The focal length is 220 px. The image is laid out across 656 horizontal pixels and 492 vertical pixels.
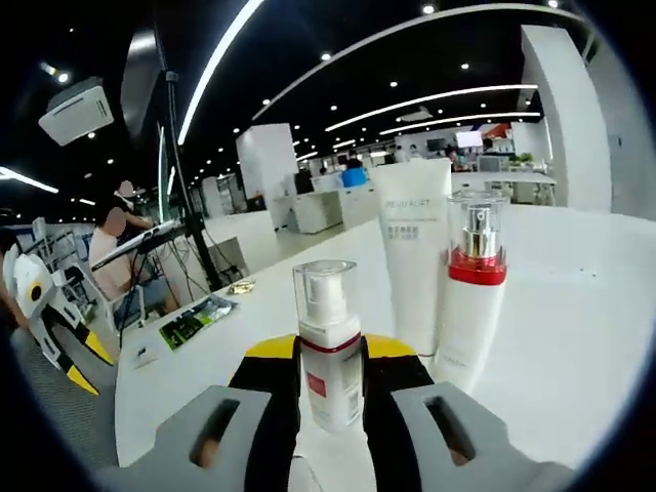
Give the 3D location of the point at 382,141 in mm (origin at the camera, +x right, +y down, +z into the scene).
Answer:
(1505, -2834, 5571)

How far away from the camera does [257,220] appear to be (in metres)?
1.973

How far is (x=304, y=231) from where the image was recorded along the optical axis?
13.031 ft

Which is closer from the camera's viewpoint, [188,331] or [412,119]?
[188,331]

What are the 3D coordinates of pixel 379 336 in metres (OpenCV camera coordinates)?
(0.025, 0.048, 0.101)

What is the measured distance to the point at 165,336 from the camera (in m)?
0.285

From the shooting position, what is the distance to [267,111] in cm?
383.5

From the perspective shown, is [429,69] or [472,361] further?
[429,69]

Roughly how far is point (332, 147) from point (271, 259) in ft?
14.937

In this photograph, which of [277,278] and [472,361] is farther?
[277,278]

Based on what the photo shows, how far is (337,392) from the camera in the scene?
9.5 centimetres

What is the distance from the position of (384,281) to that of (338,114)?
17.909 feet

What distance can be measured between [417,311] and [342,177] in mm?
3145

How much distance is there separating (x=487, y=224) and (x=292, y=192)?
4.042 metres

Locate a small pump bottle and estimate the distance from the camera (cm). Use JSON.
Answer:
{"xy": [329, 349], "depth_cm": 9.2}

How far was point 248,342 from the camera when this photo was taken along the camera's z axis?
0.266m

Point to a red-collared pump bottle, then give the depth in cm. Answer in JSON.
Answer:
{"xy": [472, 297], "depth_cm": 9.9}

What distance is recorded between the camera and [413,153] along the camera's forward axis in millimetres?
5199

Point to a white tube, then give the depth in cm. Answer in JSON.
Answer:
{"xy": [410, 241], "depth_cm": 13.3}

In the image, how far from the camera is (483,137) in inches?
129.84

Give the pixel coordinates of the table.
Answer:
(584,338)
